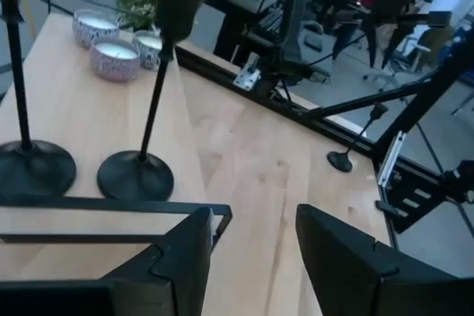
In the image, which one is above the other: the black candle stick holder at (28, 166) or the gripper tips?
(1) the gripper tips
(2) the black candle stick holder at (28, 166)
(2)
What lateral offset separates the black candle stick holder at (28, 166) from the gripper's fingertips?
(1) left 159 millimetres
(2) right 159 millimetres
(1)
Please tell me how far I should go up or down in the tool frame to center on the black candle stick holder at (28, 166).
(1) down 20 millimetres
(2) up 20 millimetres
(1)
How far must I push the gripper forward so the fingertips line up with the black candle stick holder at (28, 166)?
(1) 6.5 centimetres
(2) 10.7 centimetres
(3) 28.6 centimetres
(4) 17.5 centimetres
(2)
